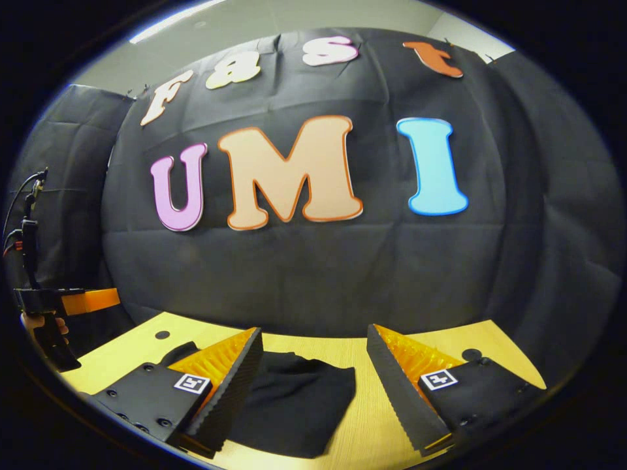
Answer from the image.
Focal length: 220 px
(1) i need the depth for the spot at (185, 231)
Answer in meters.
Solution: 0.570 m
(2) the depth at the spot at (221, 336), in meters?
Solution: 0.488 m
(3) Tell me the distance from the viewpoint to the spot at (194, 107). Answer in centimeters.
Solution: 54.2 cm
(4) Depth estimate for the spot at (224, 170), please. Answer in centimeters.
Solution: 53.2 cm
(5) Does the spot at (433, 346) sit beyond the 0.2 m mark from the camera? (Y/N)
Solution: Y
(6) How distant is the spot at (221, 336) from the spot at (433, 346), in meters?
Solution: 0.548 m
